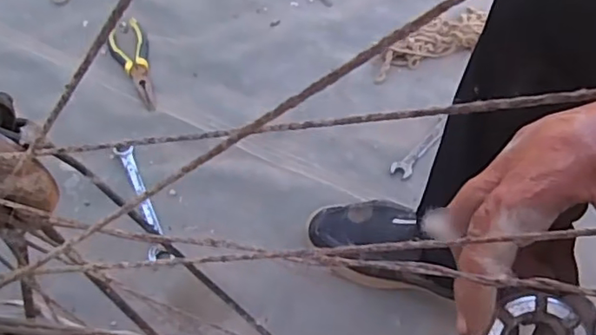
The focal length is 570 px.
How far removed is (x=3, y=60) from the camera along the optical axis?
863 mm

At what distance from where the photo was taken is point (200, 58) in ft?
2.906

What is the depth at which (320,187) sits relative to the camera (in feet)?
2.443

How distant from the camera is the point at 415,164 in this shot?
76.6 centimetres

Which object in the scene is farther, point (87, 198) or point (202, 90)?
point (202, 90)

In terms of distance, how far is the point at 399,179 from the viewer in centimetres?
75.3

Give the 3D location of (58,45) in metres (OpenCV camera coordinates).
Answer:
(-0.372, -0.190, 0.893)

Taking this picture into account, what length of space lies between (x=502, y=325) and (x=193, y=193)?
1.818 ft

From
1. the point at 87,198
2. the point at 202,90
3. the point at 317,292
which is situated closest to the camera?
the point at 317,292

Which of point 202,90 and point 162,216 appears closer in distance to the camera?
point 162,216

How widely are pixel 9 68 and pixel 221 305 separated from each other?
49.0 cm

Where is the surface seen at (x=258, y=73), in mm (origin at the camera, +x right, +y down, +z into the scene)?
(-60, -142, 869)

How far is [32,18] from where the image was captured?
92.2cm

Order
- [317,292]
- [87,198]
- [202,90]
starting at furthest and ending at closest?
[202,90] → [87,198] → [317,292]

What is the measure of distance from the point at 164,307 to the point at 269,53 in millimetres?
428

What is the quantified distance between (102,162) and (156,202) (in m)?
0.099

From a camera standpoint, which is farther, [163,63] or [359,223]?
[163,63]

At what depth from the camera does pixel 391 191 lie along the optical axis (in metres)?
0.748

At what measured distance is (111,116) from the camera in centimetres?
80.3

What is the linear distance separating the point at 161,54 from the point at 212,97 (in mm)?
116

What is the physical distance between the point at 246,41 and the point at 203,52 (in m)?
0.085

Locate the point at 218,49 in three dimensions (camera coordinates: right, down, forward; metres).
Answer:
(-0.125, -0.186, 0.907)

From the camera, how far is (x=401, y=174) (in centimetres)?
75.5
